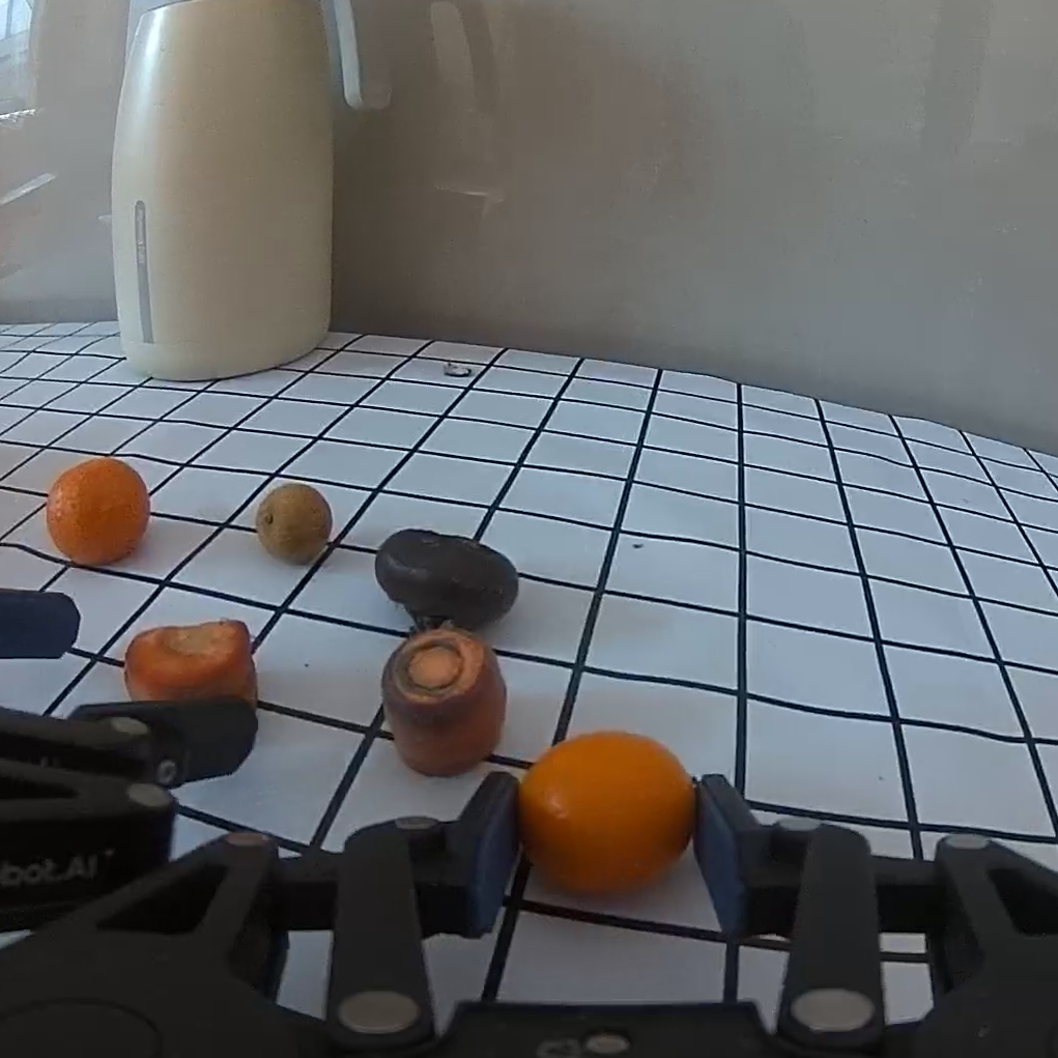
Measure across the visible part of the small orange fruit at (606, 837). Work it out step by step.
Real size ~ 3.1 cm
Edges: (606, 731), (606, 896)
Apparent size = 896 - 731 = 165 px
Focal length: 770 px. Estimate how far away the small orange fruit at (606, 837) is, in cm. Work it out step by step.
Distance from the camera = focal length * real size / apparent size = 770 * 3.1 / 165 = 14.5 cm
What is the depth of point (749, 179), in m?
0.40
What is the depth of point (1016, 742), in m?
0.22
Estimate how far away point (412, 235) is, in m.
0.45
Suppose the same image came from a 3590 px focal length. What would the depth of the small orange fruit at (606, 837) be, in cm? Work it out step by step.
Distance from the camera = focal length * real size / apparent size = 3590 * 3.1 / 165 = 67.4 cm
